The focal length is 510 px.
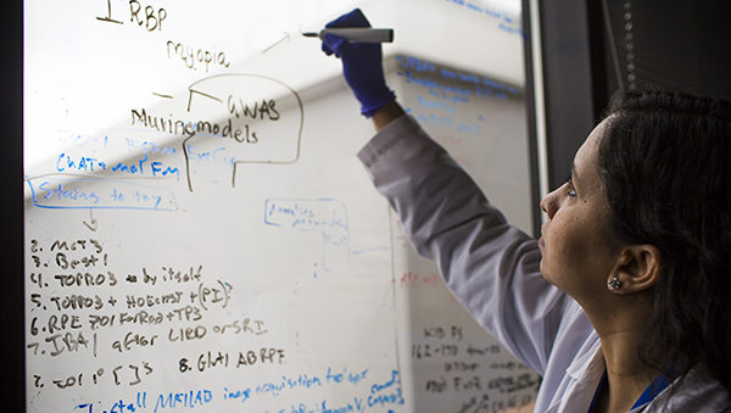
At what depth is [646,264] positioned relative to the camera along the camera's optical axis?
68cm

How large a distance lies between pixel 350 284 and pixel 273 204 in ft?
0.77

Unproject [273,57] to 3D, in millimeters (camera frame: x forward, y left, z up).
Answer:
(987, 178, 288)

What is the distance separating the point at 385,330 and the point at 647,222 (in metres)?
0.61

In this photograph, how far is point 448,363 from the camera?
120cm

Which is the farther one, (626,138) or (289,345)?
(289,345)

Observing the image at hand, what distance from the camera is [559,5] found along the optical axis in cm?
135

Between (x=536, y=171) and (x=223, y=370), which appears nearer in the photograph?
(x=223, y=370)

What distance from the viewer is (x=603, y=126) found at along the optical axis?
741 mm

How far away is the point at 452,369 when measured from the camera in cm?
120

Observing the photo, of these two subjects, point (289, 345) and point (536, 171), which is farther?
point (536, 171)

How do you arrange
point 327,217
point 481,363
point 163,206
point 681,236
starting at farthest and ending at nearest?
point 481,363 > point 327,217 > point 163,206 > point 681,236

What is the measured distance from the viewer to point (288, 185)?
100cm

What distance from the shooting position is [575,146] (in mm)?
1321

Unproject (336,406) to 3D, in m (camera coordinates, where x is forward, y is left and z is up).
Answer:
(1.01, 0.06, -0.40)

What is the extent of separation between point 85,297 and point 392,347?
0.61 m

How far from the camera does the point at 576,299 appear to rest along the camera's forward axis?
29.6 inches

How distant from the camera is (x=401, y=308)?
1.14 meters

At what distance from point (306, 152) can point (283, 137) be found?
58 millimetres

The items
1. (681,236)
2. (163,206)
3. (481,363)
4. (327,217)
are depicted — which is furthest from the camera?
(481,363)

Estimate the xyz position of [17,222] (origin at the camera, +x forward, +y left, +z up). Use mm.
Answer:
(717, 490, -22)

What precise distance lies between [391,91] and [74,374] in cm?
77

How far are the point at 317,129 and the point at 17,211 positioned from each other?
0.54 m
